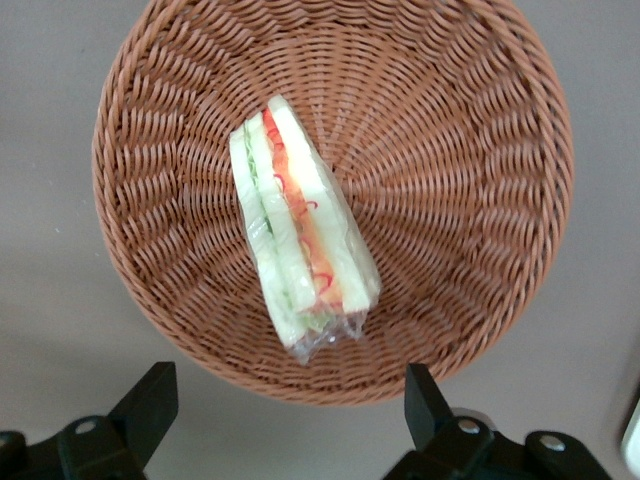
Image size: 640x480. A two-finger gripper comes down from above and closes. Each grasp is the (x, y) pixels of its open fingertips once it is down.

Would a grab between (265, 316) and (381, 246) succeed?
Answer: Yes

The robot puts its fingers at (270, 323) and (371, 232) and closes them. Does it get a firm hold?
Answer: Yes

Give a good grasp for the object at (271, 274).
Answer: [[239, 294], [380, 230]]

